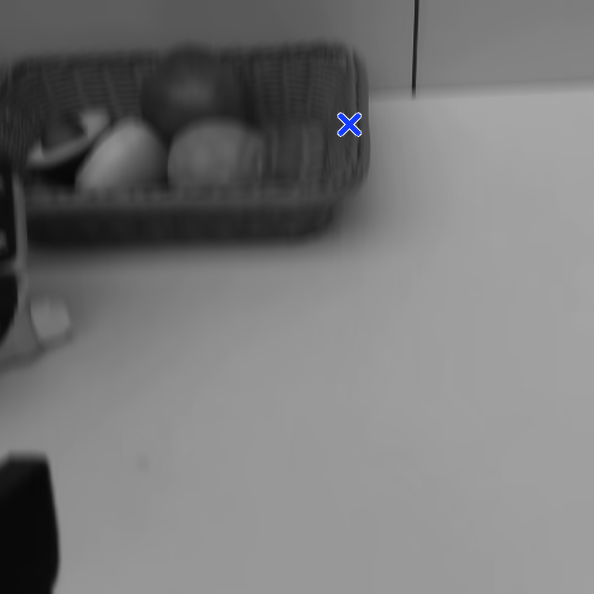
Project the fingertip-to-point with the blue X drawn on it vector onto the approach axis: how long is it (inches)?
17.4
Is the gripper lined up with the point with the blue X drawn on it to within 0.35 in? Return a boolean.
False
